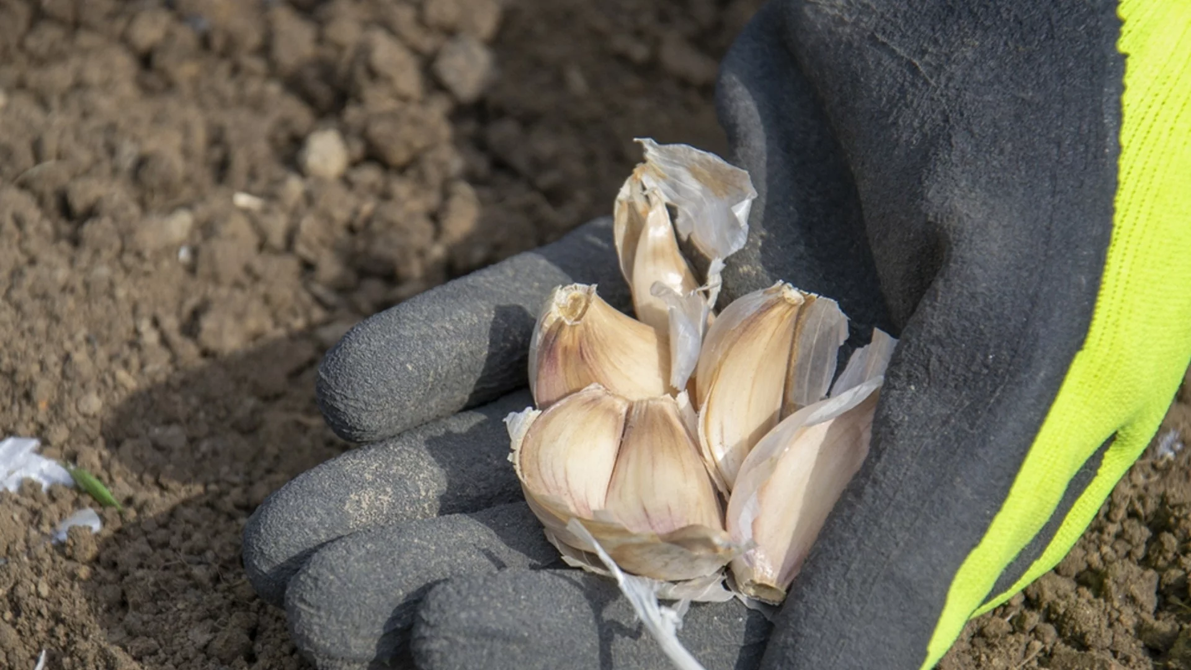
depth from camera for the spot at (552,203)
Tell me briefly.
It's about 29.6 centimeters away.
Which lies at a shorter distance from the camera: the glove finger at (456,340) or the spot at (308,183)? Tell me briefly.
The closer one is the glove finger at (456,340).
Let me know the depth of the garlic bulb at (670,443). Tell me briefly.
The depth is 20.3 centimeters.
